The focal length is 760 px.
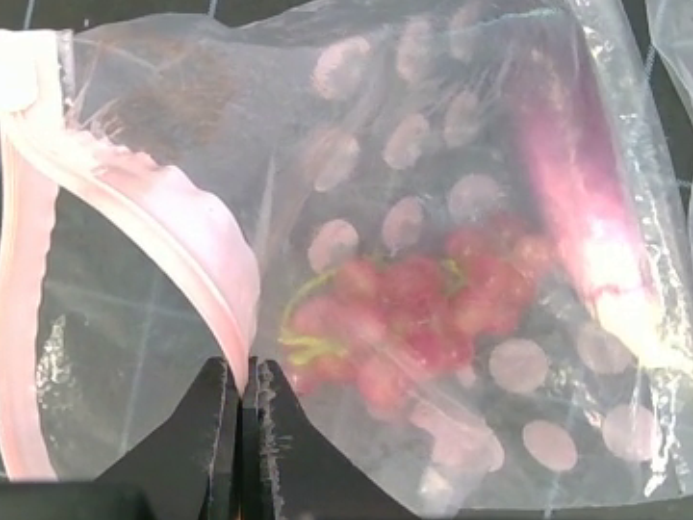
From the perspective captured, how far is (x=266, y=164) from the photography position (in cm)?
37.1

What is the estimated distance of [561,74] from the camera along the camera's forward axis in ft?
1.190

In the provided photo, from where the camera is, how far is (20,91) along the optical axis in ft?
0.559

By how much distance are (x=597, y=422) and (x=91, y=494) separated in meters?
0.351

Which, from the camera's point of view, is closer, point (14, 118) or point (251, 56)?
point (14, 118)

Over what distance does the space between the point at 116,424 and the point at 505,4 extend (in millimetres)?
280

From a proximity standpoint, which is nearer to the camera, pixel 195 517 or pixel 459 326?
pixel 195 517

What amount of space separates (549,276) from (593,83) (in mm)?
90

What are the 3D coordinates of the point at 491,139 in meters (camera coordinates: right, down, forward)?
(0.067, -0.056, 0.367)

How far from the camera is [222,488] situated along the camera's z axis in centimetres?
8.4

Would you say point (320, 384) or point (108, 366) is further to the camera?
point (108, 366)

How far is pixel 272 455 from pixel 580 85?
0.309 metres

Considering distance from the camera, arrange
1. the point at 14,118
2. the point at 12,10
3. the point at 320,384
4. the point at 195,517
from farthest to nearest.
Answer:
the point at 12,10
the point at 320,384
the point at 14,118
the point at 195,517

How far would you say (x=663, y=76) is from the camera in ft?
1.200

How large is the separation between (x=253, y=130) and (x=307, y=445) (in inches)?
11.45

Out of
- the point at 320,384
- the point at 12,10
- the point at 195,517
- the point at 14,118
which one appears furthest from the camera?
the point at 12,10

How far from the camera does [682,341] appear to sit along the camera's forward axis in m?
0.354

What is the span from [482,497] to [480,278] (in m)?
0.103

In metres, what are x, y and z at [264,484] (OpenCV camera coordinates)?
(-0.010, 0.026, 0.086)

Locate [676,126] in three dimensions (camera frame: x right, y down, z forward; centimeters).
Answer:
(14.9, -6.0, 36.4)

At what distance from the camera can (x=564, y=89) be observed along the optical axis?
1.189 feet

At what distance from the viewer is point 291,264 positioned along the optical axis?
14.29 inches

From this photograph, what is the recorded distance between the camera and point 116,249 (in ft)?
1.251
